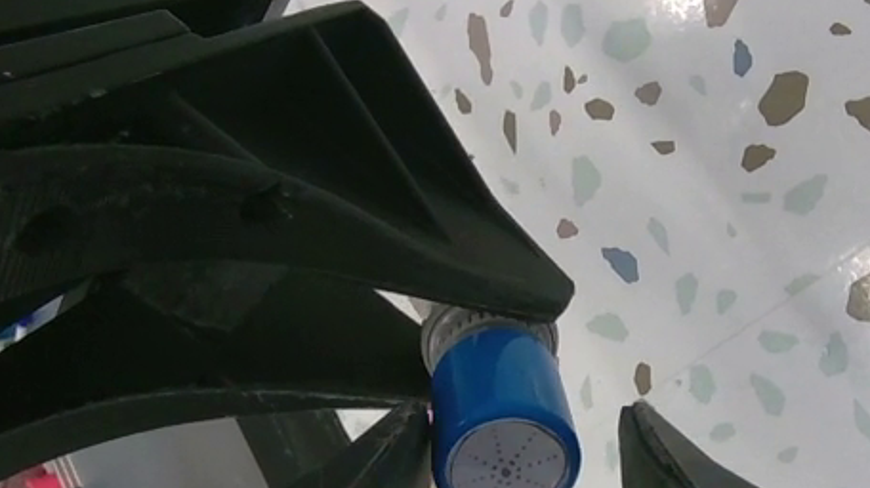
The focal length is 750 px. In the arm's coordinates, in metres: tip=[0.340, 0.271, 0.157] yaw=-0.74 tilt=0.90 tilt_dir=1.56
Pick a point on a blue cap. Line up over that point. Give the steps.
Blue cap: pixel (500, 424)
Spot straight below the gripper: (523, 412)
Offset right in the image ≈ 0.009 m, after correcting for the viewing angle (in raw pixels, the point is left of the landing spot)
Offset up in the image ≈ 0.005 m
Image right, in the arm's axes = (cos(yaw), sin(yaw)) = (cos(-0.74), sin(-0.74)) = (0.738, -0.674)
Image up, in the arm's axes = (-sin(yaw), cos(yaw)) = (0.674, 0.738)
Move = offset right × image right + offset up × image up = 0.009 × (0.738, -0.674) + 0.005 × (0.674, 0.738) = (0.010, -0.002) m
Target = tip + move = (0.340, 0.271) + (0.010, -0.002) = (0.350, 0.269) m
Distance to move = √(0.010² + (-0.002)²) = 0.010 m
Lined up before the move (within 0.02 m)? 0.010 < 0.02, so yes
